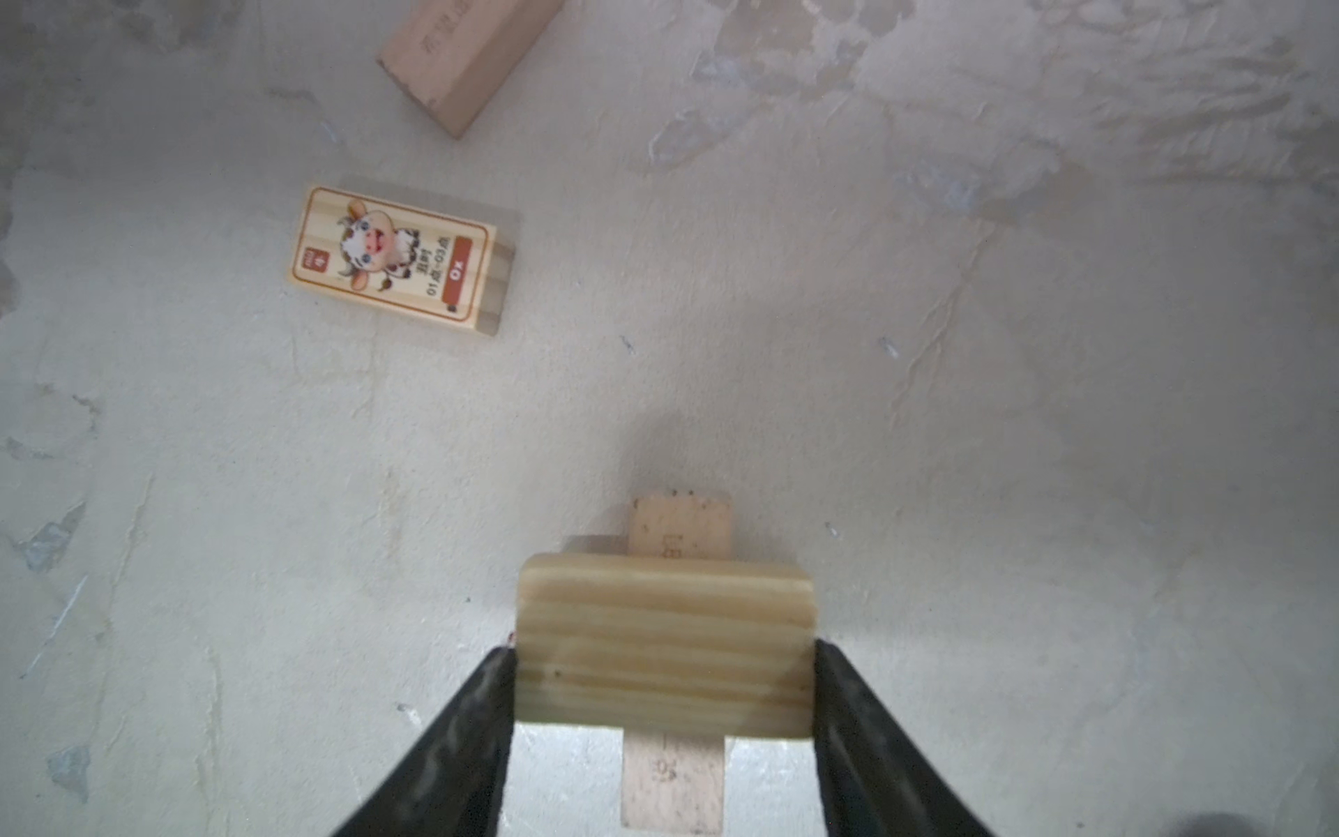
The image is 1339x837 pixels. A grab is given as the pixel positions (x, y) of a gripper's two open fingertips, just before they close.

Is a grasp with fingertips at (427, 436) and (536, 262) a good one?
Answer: No

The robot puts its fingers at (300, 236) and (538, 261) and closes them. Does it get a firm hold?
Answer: Yes

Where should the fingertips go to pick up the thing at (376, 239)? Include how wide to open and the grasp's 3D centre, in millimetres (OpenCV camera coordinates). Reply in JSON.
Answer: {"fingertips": [[393, 354], [433, 183]], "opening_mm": 52, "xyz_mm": [-78, -42, 147]}

